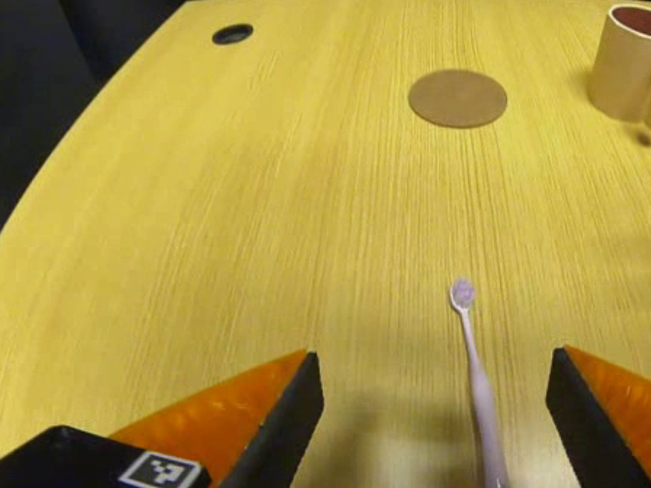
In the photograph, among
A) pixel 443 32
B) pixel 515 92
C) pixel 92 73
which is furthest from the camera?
pixel 92 73

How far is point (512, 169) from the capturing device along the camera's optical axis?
0.928ft

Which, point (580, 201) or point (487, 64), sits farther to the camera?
point (487, 64)

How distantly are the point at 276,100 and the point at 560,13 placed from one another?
0.348m

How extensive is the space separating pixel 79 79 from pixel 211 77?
0.399 meters

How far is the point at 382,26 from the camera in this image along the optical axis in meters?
0.430

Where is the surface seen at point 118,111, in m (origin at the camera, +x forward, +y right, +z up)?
(0.395, -0.206, 0.130)

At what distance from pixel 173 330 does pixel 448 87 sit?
292 mm

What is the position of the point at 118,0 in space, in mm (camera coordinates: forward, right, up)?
(565, -349, 389)

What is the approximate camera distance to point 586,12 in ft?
1.340

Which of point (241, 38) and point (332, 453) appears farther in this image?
point (241, 38)

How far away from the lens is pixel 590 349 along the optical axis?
201 mm

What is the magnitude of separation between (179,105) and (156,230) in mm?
157

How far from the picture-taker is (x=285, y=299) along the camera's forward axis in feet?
0.836

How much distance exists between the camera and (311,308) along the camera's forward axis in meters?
0.249

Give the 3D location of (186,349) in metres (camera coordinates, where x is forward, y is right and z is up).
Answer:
(0.244, -0.079, -0.068)

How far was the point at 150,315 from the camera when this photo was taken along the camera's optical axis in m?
0.260

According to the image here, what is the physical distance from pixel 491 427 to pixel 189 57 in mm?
466

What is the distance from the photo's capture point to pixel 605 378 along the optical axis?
11.4 cm

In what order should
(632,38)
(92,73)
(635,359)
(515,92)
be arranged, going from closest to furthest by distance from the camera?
1. (635,359)
2. (632,38)
3. (515,92)
4. (92,73)

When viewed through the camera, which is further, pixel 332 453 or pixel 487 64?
pixel 487 64

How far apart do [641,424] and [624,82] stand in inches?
11.79

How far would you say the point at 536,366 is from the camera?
0.670 ft
